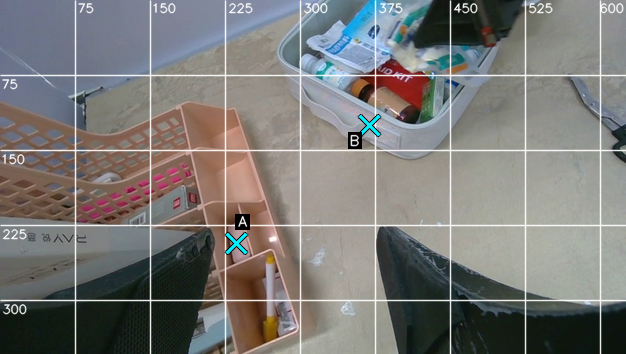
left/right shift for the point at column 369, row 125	7 cm to the right.
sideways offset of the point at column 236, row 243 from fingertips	9 cm to the left.
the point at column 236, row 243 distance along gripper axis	12 cm.
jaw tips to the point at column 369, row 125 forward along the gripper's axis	24 cm.
